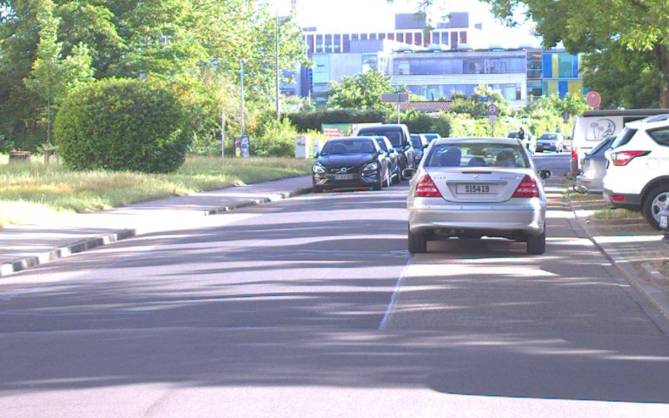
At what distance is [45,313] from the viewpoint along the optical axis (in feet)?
64.7

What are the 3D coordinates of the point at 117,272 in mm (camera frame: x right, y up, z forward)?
(-2590, -757, 25241)

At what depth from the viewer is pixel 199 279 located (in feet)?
77.6

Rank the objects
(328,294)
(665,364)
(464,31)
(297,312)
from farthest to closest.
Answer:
(464,31) > (328,294) > (297,312) > (665,364)

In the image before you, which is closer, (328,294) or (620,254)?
(328,294)

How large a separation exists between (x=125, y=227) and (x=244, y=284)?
47.4 feet

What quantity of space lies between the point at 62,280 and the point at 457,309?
23.0ft

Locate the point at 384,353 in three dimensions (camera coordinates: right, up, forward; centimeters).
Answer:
(37, -105, 1541)

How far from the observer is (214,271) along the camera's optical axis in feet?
81.1

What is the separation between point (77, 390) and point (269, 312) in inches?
225

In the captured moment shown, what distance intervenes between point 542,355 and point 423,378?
196 cm

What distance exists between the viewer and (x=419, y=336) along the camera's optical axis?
16625 mm

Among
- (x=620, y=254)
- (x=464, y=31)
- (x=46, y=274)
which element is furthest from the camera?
(x=464, y=31)

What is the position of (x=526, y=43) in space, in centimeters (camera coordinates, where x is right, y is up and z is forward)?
(449, 384, 4912)

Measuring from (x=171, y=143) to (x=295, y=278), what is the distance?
35.2 metres

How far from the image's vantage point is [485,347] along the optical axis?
51.3 feet

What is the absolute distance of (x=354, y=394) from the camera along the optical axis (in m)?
12.9

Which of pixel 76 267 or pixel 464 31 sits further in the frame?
pixel 464 31

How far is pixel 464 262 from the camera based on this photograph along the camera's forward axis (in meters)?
25.7

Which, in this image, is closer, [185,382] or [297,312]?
[185,382]

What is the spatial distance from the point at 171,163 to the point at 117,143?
1559mm

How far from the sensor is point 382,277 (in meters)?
23.5

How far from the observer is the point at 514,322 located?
17924mm
